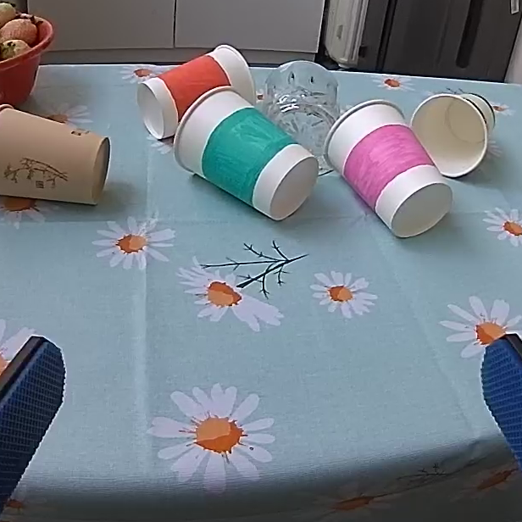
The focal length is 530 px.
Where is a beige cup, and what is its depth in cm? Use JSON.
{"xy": [26, 155], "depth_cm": 33.6}
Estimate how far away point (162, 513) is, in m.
0.22
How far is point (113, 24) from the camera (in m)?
1.61
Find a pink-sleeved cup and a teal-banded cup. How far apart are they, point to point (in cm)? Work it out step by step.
Pink-sleeved cup: at (374, 147), depth ~ 38.3 cm
Teal-banded cup: at (229, 144), depth ~ 36.8 cm
Gap in the image plane ~ 10.6 cm
Depth gap = 38.3 - 36.8 = 1.5 cm
Distance = sqrt(gap in the image plane**2 + depth gap**2) = sqrt(10.6**2 + 1.5**2) = 10.7 cm
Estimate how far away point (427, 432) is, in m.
0.25
